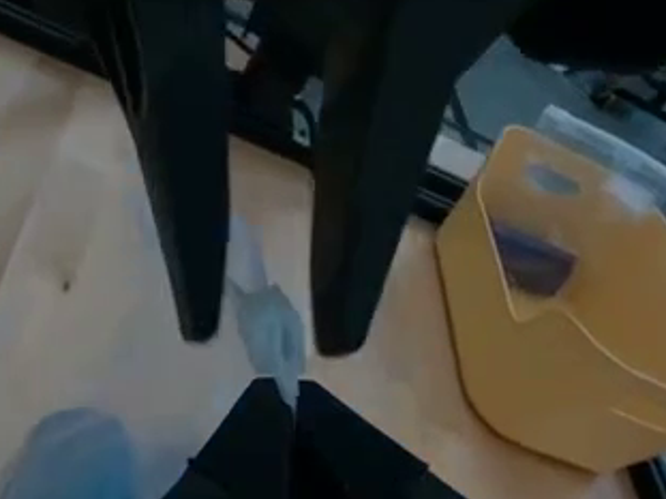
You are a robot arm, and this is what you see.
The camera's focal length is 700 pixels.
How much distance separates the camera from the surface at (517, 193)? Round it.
67cm
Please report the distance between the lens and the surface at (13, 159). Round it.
46cm
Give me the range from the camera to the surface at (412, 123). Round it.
11cm
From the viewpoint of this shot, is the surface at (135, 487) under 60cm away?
Yes
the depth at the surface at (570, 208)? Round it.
69cm
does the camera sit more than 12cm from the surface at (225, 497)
No
